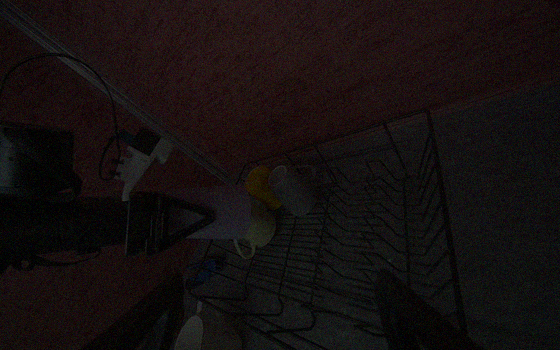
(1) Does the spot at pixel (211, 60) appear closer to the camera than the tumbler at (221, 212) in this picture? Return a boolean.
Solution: False
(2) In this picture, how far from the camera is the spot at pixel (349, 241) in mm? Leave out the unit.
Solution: 380
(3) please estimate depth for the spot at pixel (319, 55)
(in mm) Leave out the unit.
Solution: 400
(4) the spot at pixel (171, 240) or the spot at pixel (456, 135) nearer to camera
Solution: spot at pixel (171, 240)
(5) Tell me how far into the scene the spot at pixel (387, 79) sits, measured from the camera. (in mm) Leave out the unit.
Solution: 401
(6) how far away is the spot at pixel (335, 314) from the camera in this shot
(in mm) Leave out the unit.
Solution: 330
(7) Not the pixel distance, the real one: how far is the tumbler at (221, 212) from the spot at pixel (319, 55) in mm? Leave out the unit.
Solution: 342
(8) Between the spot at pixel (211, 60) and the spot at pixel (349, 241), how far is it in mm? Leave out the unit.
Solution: 494
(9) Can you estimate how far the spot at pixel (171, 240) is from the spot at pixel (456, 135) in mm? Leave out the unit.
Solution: 495
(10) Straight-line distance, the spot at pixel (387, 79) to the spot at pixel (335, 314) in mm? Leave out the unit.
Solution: 426
